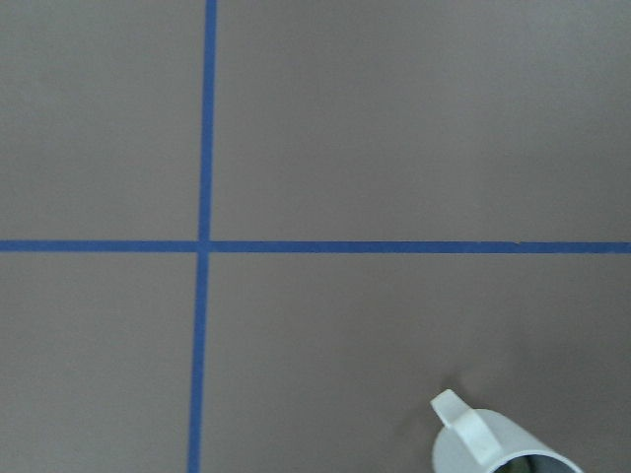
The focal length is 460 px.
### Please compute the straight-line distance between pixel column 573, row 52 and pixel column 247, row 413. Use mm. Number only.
394

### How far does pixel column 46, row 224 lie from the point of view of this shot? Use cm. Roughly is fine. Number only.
35

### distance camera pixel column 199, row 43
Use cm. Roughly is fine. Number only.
36

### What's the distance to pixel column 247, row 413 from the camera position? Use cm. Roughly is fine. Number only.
35

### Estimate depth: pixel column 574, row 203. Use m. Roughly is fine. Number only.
0.37

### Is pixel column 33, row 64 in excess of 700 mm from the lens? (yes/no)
No.

